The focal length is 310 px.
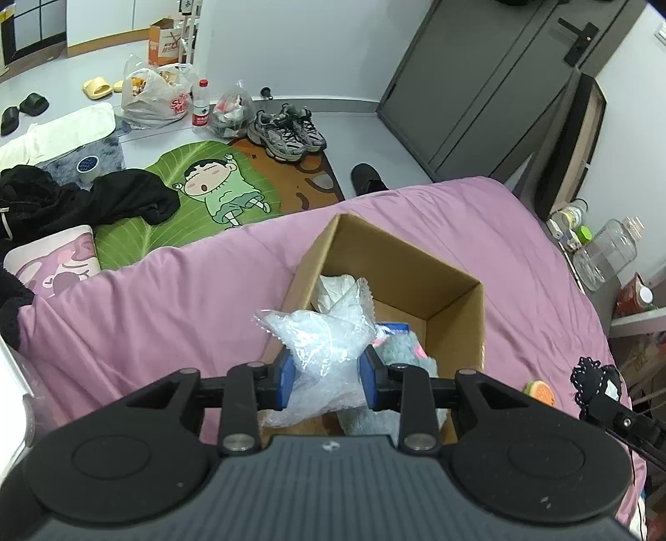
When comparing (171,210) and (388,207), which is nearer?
(388,207)

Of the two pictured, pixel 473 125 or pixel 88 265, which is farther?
pixel 473 125

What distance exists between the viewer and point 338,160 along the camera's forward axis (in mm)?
1180

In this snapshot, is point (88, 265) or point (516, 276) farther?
point (88, 265)

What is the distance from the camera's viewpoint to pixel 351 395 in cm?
13.8

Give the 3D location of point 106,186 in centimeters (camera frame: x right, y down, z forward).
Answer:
(-64.3, -26.2, 69.2)

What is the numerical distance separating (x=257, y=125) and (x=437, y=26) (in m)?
0.941

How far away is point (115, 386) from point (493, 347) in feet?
1.379

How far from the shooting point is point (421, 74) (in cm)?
117.6

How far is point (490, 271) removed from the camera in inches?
16.43

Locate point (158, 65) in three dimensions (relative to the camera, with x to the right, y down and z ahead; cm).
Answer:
(-84.7, -104.8, 108.2)

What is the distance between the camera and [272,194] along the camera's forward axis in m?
0.965

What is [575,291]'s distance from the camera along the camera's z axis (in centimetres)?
47.3

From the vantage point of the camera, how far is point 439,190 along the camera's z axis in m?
0.482

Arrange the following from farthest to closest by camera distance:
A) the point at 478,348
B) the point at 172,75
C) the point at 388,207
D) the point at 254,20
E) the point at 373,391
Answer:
the point at 172,75 > the point at 254,20 > the point at 388,207 > the point at 478,348 > the point at 373,391

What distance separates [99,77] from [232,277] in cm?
154.7

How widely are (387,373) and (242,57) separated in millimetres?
1229

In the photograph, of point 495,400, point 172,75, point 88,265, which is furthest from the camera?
point 172,75

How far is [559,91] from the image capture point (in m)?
0.704

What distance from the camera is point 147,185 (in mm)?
771

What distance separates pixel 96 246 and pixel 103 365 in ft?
2.174

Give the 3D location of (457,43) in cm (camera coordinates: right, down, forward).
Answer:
(54.1, -99.3, 95.4)

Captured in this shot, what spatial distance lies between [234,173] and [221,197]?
11.6 cm
